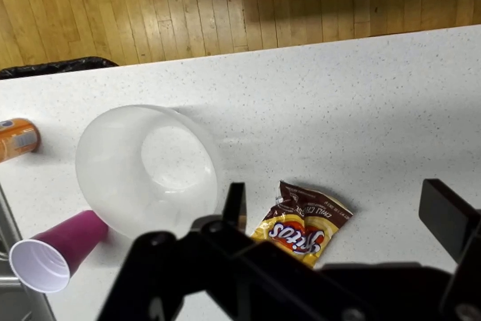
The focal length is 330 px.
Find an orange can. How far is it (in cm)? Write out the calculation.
Position in the image: (11, 135)
Endpoints: (2, 121), (13, 157)
Size in the image = √((13 − 2)² + (157 − 121)²) = 38 px
True size ≈ 5.5 cm
Distance = focal length × true size ÷ size in the image = 330 × 5.5 ÷ 38 = 47.8 cm
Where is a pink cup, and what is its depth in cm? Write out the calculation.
Position in the image: (46, 257)
Endpoints: (50, 228), (72, 274)
Size in the image = √((72 − 50)² + (274 − 228)²) = 51 px
True size ≈ 7.8 cm
Distance = focal length × true size ÷ size in the image = 330 × 7.8 ÷ 51 = 50.5 cm
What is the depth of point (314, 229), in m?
0.502
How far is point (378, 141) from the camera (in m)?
0.466
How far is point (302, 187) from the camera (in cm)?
50.3
